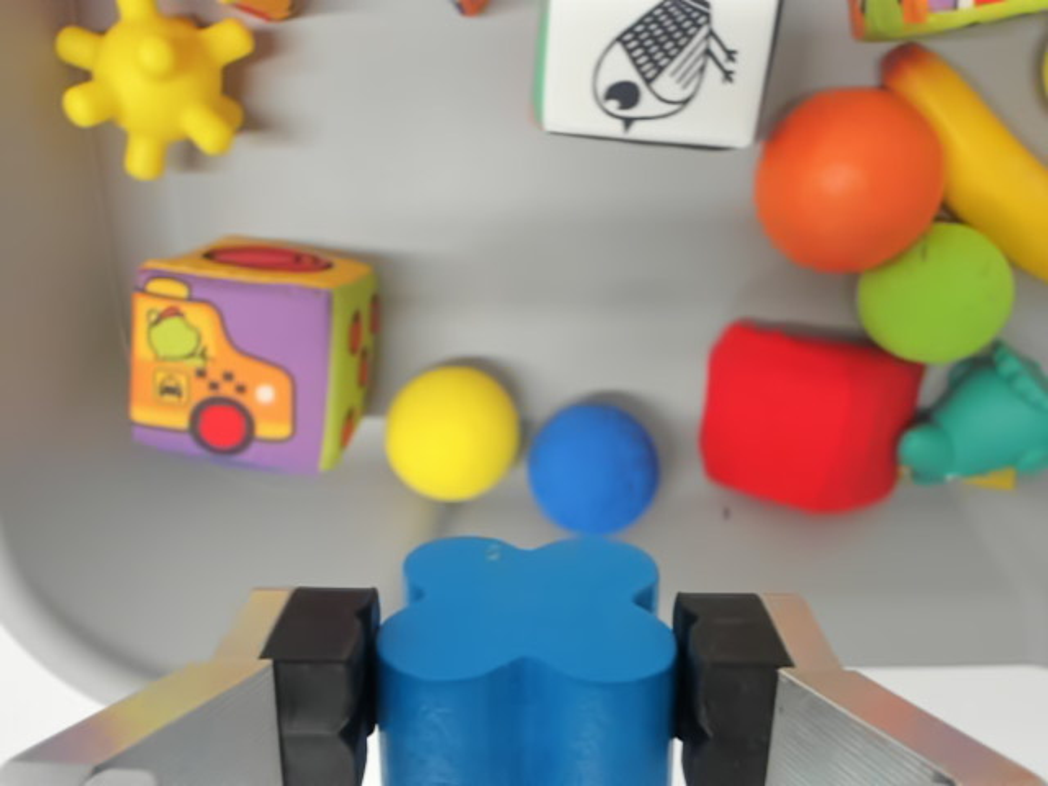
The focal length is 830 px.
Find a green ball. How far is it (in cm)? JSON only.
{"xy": [935, 292], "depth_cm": 33.7}
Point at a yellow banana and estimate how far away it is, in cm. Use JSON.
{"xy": [980, 148], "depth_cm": 34.0}
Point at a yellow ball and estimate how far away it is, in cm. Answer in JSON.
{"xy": [452, 431], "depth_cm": 35.5}
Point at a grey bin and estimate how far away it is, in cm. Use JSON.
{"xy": [492, 230], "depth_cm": 38.6}
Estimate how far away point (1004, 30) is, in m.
0.359
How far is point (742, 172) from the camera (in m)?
0.377
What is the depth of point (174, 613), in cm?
35.4
